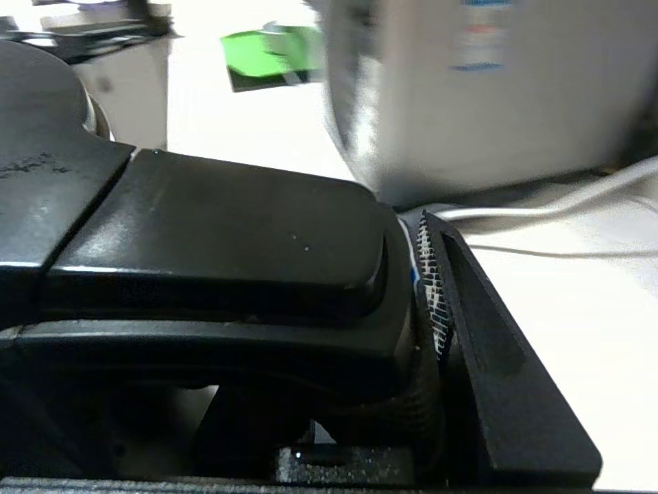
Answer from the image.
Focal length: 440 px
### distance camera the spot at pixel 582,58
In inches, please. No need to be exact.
18 in

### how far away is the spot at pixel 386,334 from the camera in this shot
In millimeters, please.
64 mm

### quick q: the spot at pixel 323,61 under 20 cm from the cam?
nope

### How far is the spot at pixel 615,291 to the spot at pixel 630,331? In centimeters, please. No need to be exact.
5 cm

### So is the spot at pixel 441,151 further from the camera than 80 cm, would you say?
nope

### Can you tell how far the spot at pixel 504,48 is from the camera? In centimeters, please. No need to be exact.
42 cm

